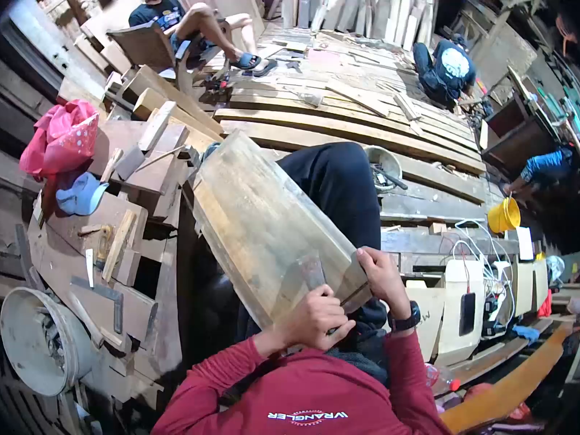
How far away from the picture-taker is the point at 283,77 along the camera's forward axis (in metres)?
1.471

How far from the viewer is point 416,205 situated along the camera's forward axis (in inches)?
52.79

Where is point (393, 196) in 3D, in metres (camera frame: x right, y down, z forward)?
(0.702, -0.140, 1.388)

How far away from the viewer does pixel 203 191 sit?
612mm

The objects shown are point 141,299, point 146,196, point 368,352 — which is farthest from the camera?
point 146,196

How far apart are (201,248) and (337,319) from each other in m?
0.745

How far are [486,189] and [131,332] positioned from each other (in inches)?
107.10

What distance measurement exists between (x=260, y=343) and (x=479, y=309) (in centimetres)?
82.6

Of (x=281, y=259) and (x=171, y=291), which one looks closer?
(x=281, y=259)

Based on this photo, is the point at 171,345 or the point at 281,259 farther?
the point at 171,345

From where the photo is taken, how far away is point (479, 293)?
0.583 meters

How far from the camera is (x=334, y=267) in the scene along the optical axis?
409mm

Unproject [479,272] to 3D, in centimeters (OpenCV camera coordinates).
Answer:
(78.6, 22.9, 64.5)

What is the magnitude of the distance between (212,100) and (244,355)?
5.946 feet

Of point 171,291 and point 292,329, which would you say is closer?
point 292,329

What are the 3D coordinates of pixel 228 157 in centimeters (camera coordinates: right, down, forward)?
(-17.3, -17.0, 59.6)

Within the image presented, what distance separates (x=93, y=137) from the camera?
0.490 meters

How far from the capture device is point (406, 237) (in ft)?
2.556

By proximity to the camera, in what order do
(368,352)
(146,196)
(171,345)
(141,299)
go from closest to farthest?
(368,352) → (141,299) → (146,196) → (171,345)

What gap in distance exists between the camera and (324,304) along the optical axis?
333mm

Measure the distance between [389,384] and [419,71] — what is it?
8.252 ft

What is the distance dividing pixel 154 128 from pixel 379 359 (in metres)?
0.842

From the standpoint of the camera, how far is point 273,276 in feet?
1.503
